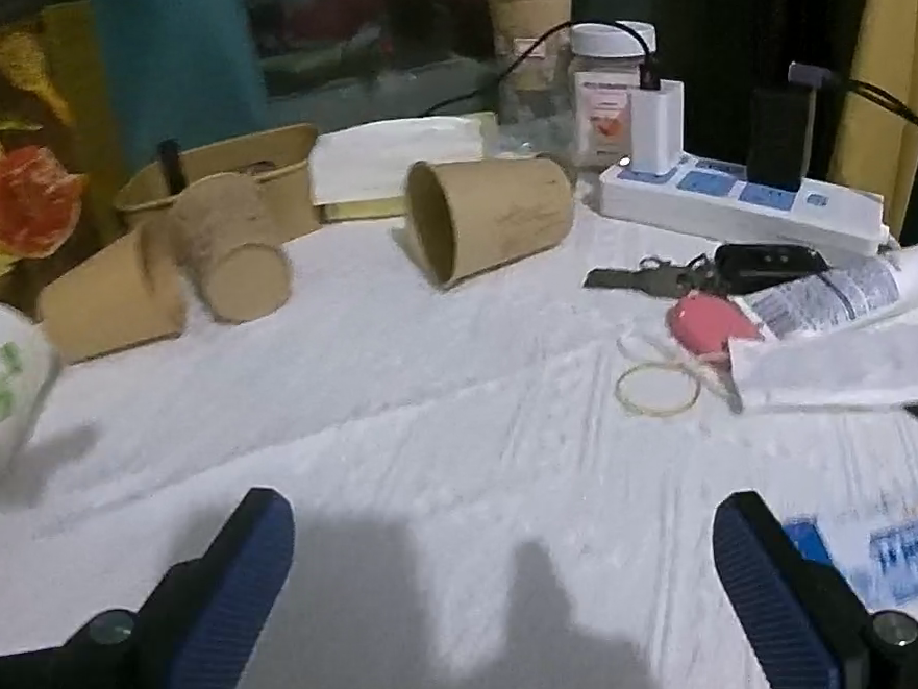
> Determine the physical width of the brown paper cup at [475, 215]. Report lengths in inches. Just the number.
2.4
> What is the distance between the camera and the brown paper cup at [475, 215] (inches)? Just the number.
13.6
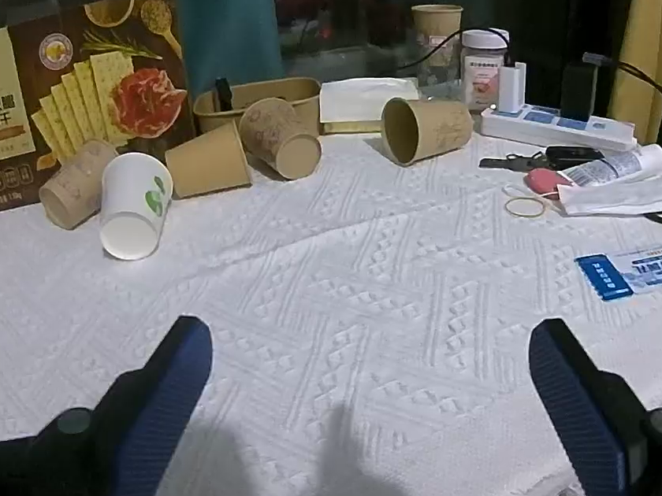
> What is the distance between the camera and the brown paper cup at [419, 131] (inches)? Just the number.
19.6
